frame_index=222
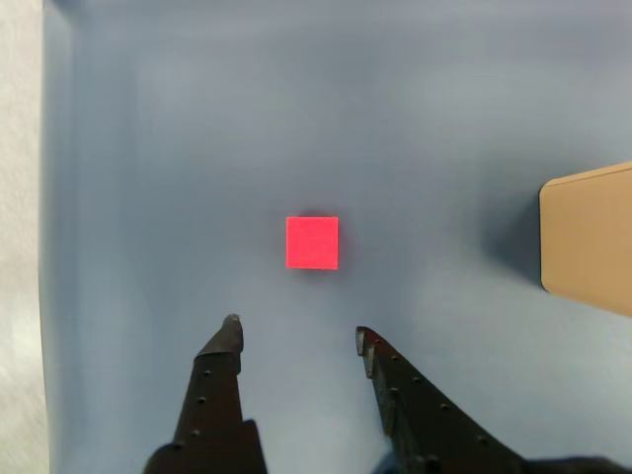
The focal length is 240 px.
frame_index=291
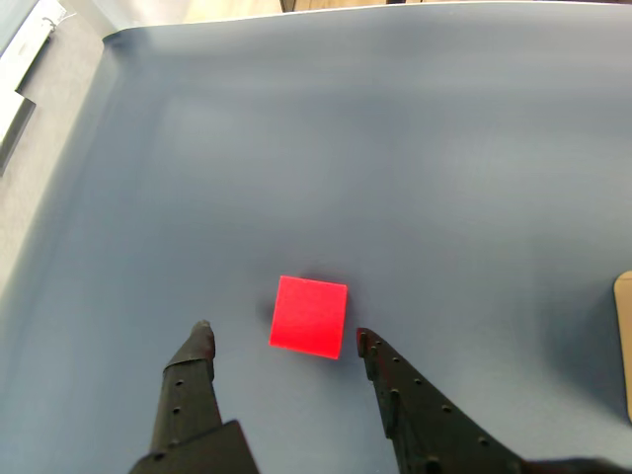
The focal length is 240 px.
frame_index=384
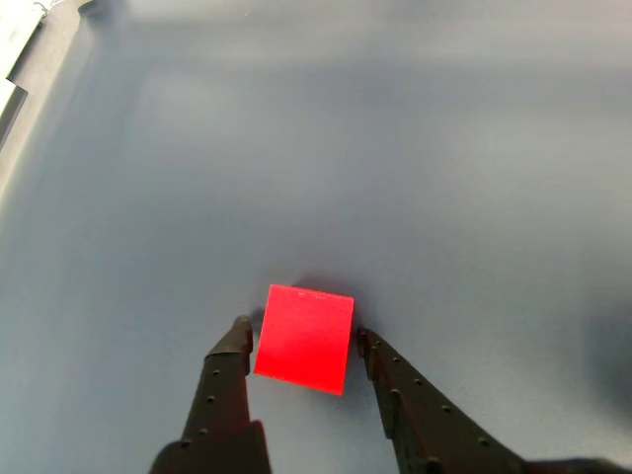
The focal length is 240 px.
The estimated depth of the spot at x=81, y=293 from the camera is 5.8 inches.
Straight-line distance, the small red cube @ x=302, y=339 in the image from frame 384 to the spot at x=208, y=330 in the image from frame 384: 2.4 inches.
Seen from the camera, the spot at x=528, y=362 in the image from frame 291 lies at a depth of 5.3 inches.
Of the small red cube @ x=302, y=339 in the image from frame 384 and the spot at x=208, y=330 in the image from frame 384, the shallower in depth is the small red cube @ x=302, y=339 in the image from frame 384.
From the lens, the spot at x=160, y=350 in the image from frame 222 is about 7.4 inches away.
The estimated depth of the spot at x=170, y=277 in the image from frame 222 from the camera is 7.3 inches.
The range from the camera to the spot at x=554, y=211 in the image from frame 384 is 5.0 inches.
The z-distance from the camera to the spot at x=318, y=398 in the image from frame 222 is 7.0 inches.
